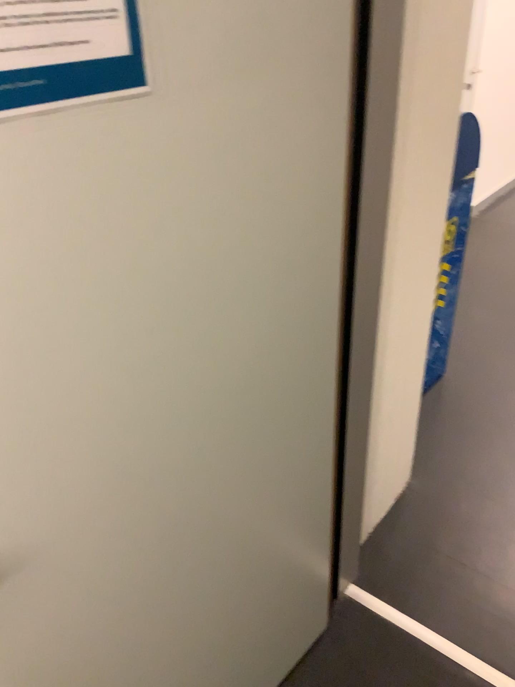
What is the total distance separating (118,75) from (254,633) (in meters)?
1.07

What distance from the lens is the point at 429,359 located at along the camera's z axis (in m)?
2.15

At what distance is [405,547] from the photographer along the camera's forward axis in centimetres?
172

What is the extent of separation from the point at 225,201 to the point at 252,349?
9.4 inches

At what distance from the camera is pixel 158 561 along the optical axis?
0.85 meters

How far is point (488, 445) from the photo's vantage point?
2.09m

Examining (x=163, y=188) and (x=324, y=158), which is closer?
(x=163, y=188)

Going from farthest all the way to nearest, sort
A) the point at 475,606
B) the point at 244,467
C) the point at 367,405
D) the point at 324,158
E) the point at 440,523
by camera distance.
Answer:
the point at 440,523, the point at 475,606, the point at 367,405, the point at 244,467, the point at 324,158

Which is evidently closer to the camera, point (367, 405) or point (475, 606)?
point (367, 405)

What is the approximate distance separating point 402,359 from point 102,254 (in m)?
1.06

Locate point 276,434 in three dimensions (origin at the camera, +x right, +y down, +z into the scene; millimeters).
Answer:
(34, 169, 977)

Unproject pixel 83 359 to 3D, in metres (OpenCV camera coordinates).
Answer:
(-0.19, 0.03, 0.63)

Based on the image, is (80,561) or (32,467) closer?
(32,467)

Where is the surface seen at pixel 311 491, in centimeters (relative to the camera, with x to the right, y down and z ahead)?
(11, 31, 114)

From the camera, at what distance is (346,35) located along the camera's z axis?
790mm

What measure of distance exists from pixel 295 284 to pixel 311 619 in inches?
35.6

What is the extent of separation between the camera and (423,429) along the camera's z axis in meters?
2.18

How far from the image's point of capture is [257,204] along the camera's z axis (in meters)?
0.76

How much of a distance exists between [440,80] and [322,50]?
571 millimetres

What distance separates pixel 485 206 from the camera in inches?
131

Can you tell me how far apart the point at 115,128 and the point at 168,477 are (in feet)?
1.53

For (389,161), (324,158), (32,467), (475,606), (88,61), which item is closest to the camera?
(88,61)

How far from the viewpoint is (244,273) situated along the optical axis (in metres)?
0.80
